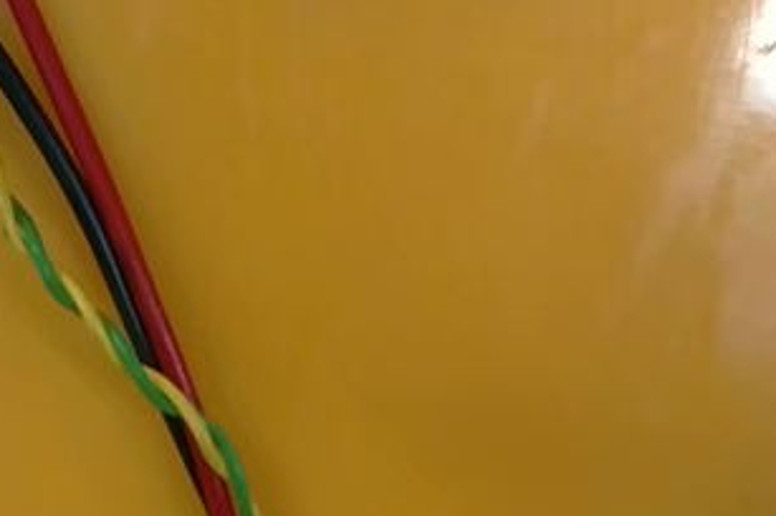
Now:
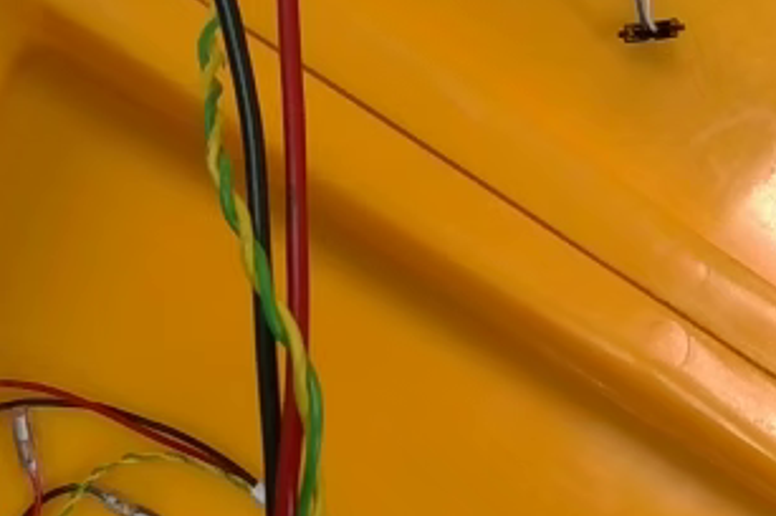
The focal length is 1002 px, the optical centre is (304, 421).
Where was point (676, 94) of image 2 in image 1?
out of view
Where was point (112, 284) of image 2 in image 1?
out of view
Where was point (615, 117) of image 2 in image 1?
out of view
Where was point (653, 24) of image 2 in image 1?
out of view
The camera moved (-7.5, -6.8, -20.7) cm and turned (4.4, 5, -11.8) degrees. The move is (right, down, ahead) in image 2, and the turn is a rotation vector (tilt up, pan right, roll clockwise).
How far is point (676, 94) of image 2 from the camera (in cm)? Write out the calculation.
In image 1: out of view, so can't triangulate
Depth ≈ 25.4 cm
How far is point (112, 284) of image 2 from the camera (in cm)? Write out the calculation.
In image 1: out of view, so can't triangulate
Depth ≈ 25.5 cm
